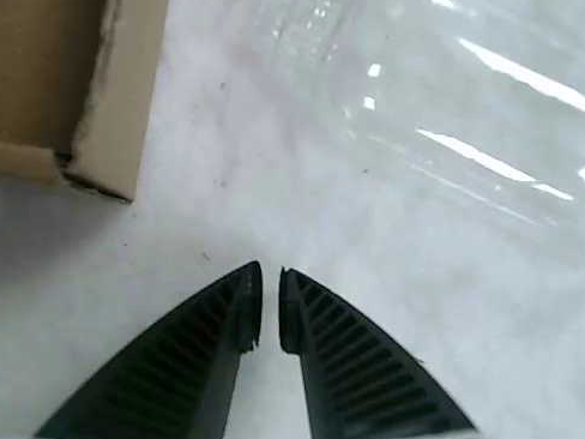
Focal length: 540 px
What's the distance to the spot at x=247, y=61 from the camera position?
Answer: 17.0 cm
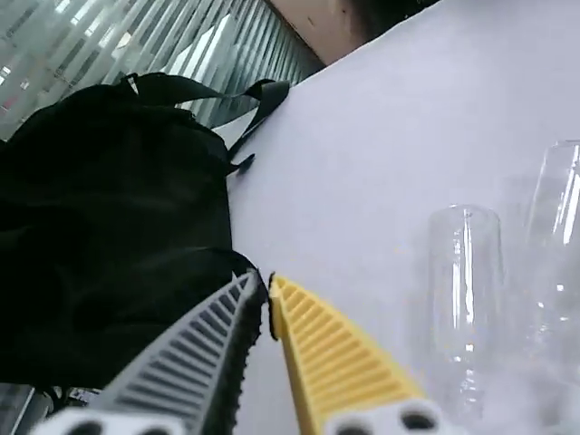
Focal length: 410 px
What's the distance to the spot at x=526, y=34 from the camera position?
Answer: 32.8 cm
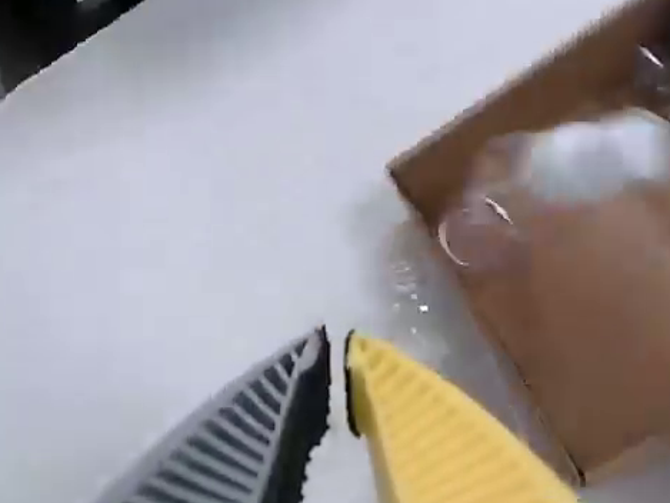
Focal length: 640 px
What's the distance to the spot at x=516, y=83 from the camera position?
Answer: 28.9 cm
